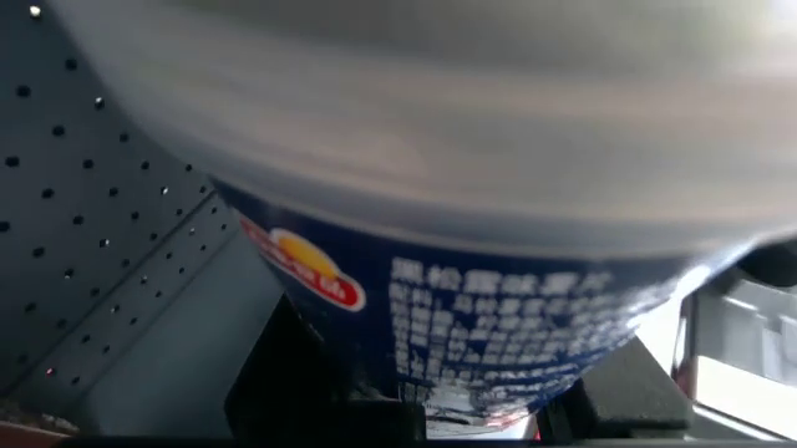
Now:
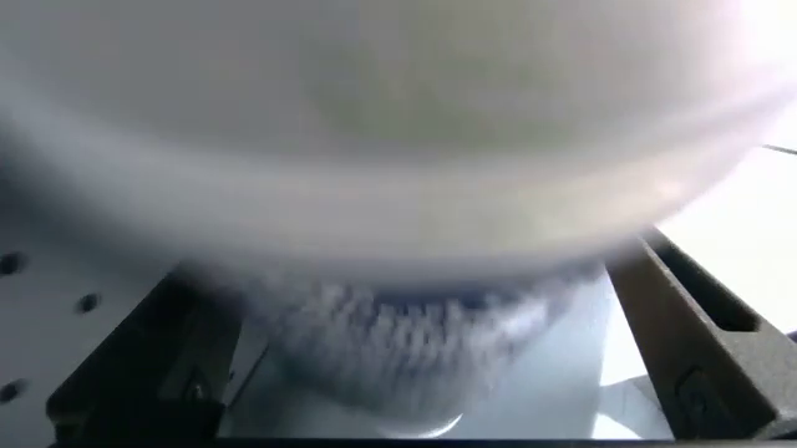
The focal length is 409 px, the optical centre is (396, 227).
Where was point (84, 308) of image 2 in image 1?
[111, 194]
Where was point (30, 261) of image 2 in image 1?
[95, 166]
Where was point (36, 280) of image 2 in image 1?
[96, 174]
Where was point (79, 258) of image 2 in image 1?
[113, 170]
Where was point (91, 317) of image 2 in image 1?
[113, 200]
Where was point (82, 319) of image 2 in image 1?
[109, 199]
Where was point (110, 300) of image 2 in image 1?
[122, 194]
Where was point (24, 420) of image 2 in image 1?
[79, 238]
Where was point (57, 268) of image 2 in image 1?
[104, 172]
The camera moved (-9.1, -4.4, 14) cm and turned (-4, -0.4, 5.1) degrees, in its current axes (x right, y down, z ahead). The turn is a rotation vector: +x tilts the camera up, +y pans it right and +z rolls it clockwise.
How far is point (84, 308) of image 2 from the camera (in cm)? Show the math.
In image 1: (111, 194)
Lens distortion: small
Corrected for the turn = (111, 194) rotated by (4, 0.4, -5.1) degrees = (110, 191)
Disparity in y = 191 − 308 = -117 px
Pixels from centre = 191 − 227 = -36 px
Depth = (focal length × move down − pixels from centre × move ahead) ÷ disparity = (409 × (-4.4) − (-36) × 14) ÷ (-117) = (-1799.6 − (-504)) ÷ (-117) = -1295.6 ÷ (-117) = 11.1 cm
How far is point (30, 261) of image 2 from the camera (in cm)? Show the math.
In image 1: (95, 166)
Lens distortion: small
Corrected for the turn = (95, 166) rotated by (4, 0.4, -5.1) degrees = (91, 164)
Disparity in y = 164 − 261 = -97 px
Pixels from centre = 164 − 227 = -63 px
Depth = (focal length × move down − pixels from centre × move ahead) ÷ disparity = (409 × (-4.4) − (-63) × 14) ÷ (-97) = (-1799.6 − (-882)) ÷ (-97) = -917.6 ÷ (-97) = 9.5 cm
